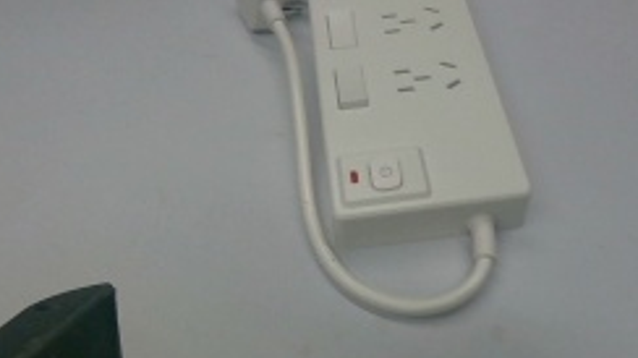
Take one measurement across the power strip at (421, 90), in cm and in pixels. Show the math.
Physical span ≈ 8.3 cm
Opposite edges: (320, 101), (492, 84)
Apparent span = √((492 - 320)² + (101 - 84)²) = 173 px
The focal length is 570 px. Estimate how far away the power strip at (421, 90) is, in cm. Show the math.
Depth = focal length · physical span / apparent span = 570 · 8.3 / 173 = 27.3 cm
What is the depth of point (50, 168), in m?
0.299
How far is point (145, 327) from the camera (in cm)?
24.7
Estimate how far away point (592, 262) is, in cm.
24.8
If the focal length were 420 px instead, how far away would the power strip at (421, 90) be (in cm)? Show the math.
Depth = focal length · physical span / apparent span = 420 · 8.3 / 173 = 20.2 cm
